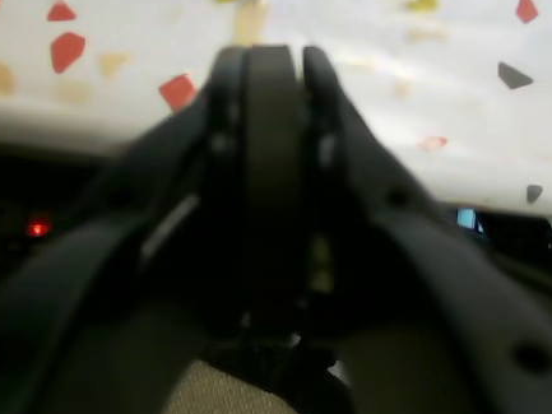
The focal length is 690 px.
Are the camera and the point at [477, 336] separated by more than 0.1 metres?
Nope
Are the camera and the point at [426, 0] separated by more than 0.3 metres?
Nope
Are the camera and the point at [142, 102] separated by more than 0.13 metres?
Yep
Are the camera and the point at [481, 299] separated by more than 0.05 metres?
Yep
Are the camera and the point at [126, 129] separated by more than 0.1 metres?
Yep
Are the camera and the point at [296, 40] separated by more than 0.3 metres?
Nope
